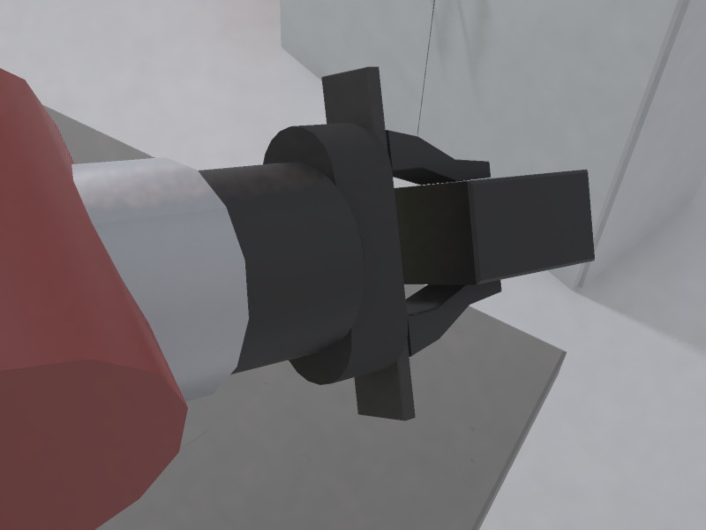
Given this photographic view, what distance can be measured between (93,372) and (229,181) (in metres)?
0.098

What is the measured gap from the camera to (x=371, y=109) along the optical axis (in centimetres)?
35.0

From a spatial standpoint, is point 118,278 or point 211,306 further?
point 211,306

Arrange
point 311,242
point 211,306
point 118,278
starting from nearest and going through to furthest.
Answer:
point 118,278
point 211,306
point 311,242

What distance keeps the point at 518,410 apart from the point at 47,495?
1.106 feet

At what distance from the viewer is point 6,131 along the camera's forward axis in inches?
10.08

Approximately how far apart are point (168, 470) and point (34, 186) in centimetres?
30.0

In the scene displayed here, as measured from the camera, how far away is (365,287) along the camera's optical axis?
337 mm

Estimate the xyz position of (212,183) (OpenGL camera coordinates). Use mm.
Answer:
(-40, 23, -301)

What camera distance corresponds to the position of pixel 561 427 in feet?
5.037

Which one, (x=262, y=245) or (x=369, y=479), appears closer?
(x=262, y=245)

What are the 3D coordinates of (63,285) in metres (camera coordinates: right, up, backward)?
(-0.062, -0.004, -0.228)

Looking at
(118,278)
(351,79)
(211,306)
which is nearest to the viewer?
(118,278)

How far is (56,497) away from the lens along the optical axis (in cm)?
25.4

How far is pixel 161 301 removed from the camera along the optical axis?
26.7cm

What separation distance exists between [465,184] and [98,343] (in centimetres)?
17.5

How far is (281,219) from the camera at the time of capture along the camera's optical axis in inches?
11.92

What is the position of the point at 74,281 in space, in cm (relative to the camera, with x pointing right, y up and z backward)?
(-6.1, -0.4, -23.3)

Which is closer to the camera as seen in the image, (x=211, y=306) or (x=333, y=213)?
(x=211, y=306)

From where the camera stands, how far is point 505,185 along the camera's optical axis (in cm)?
37.6

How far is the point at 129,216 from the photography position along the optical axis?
267 mm

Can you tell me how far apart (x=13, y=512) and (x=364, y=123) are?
170mm
